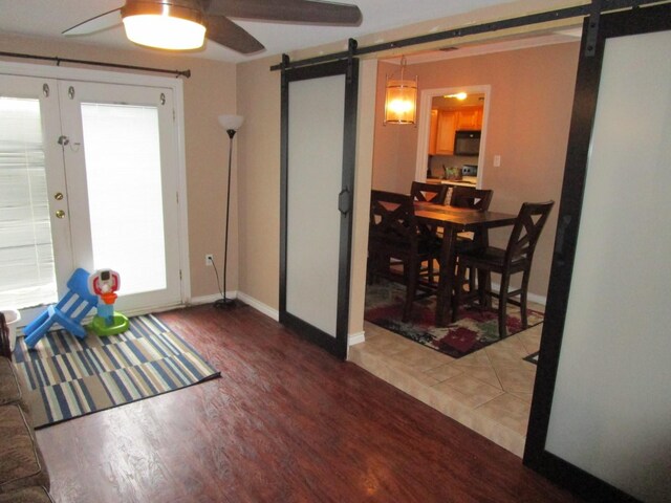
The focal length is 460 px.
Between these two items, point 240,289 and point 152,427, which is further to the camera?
point 240,289

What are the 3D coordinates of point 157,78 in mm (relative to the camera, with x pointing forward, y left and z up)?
(3762, 1457, 1423)

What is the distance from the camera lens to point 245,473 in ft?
6.98

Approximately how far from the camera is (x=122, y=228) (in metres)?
3.80

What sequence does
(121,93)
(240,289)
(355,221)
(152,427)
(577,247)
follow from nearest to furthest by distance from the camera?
(577,247)
(152,427)
(355,221)
(121,93)
(240,289)

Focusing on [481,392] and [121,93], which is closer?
[481,392]

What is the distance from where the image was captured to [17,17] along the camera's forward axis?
2.71 metres

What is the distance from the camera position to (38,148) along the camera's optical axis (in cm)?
335

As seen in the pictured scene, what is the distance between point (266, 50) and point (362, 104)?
104 cm

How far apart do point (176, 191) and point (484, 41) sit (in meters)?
2.80

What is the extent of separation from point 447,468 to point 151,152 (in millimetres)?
3234

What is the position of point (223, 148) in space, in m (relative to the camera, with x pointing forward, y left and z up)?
(4.19, 1.02, 0.94)

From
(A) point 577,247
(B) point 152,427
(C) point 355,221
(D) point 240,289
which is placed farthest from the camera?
(D) point 240,289

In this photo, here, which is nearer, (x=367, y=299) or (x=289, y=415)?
(x=289, y=415)

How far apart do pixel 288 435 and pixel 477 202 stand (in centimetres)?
284

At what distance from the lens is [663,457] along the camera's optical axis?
1.78m

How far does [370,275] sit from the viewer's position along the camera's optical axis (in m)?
4.70

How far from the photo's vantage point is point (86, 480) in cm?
205

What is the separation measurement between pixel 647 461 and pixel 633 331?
0.52m

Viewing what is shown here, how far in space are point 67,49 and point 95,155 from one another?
0.77 metres

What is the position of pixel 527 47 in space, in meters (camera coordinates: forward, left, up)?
(4.17, -1.75, 1.85)

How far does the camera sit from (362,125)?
295 centimetres

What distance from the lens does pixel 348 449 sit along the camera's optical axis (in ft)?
7.63
